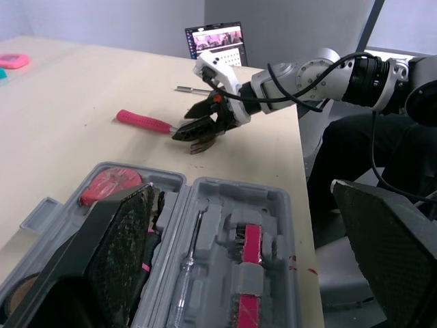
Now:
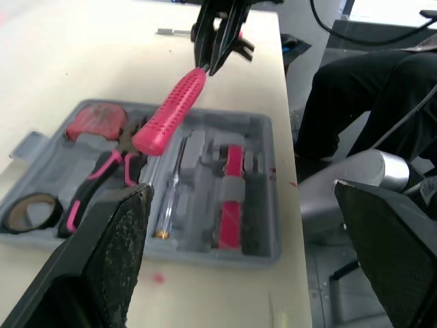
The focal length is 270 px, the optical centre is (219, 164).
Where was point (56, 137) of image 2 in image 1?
[70, 203]
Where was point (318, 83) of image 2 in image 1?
[329, 138]
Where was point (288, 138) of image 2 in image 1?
[306, 214]
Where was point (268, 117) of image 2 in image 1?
[286, 192]
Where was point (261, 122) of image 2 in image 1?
[279, 197]
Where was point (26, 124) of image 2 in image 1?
[41, 184]
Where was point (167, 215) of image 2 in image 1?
[180, 307]
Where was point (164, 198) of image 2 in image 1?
[177, 285]
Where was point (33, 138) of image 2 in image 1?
[46, 205]
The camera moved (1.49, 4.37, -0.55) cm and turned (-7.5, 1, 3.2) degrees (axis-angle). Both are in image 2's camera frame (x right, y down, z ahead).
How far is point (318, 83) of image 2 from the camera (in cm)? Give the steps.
Match in image 1: (329, 138)
Lens distortion: small
Corrected for the turn = (329, 138) rotated by (7.5, -1, -3.2) degrees = (323, 96)
Shift in y = 96 - 83 = 13 px
Pixels from centre = 96 - 164 = -68 px
Depth = (focal length * move down - pixels from centre * move ahead) / shift = (270 * 4.37 - (-68) * (-0.55)) / 13 = (1179.9 - 37.4) / 13 = 1142.5 / 13 = 87.9 cm
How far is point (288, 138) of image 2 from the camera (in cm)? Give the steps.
Match in image 1: (306, 214)
Lens distortion: small
Corrected for the turn = (306, 214) rotated by (7.5, -1, -3.2) degrees = (301, 173)
Shift in y = 173 - 138 = 35 px
Pixels from centre = 173 - 164 = 9 px
Depth = (focal length * move down - pixels from centre * move ahead) / shift = (270 * 4.37 - 9 * (-0.55)) / 35 = (1179.9 - (-4.95)) / 35 = 1184.85 / 35 = 33.9 cm
